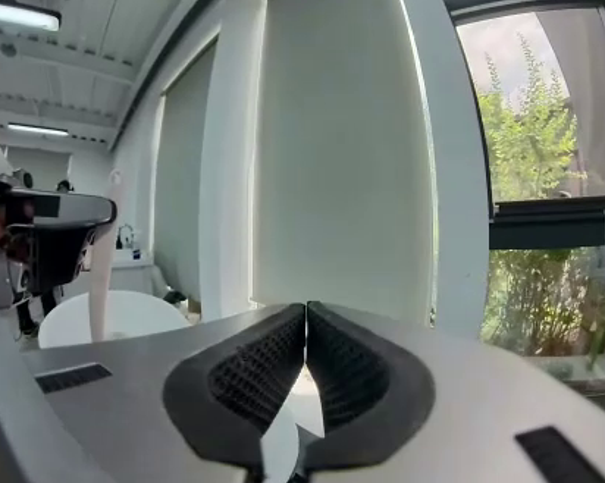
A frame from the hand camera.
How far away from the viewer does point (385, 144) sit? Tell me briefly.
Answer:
From the lens, point (385, 144) is about 24.5 inches away.
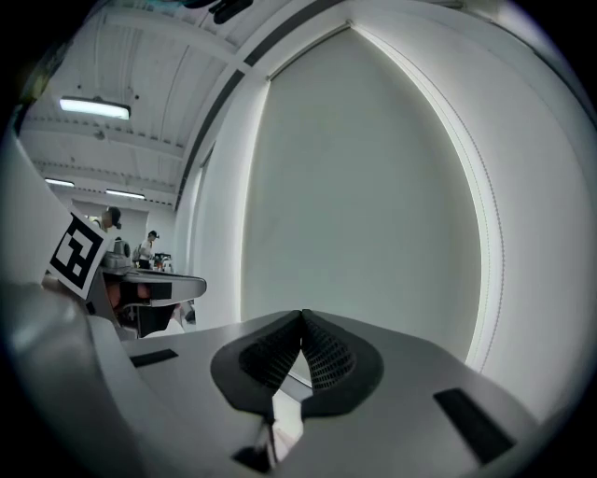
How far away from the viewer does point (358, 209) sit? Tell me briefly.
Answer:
From the lens, point (358, 209) is about 12.0 inches away.
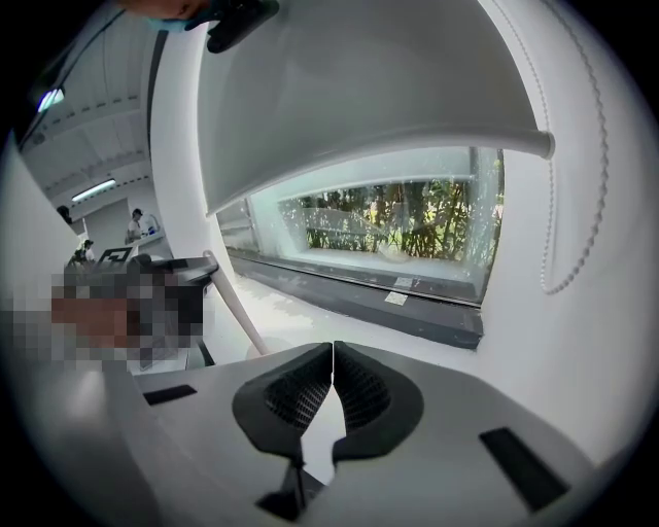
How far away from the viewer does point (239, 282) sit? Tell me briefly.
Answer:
From the lens, point (239, 282) is about 25.0 inches away.
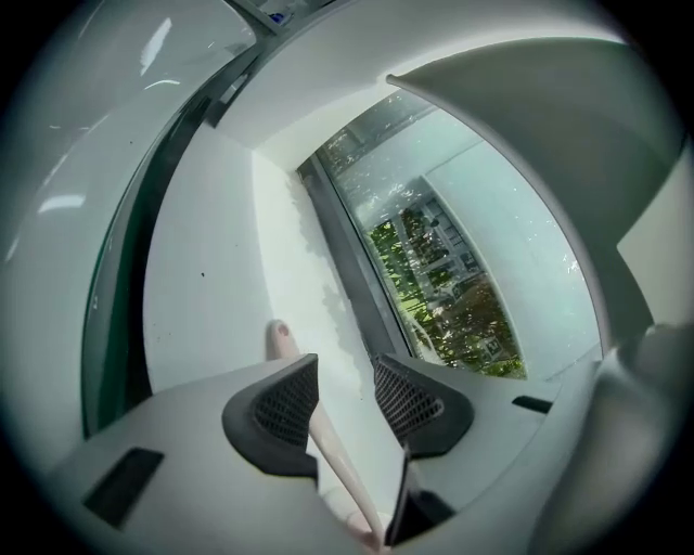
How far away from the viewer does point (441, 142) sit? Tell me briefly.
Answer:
From the lens, point (441, 142) is about 18.1 inches away.
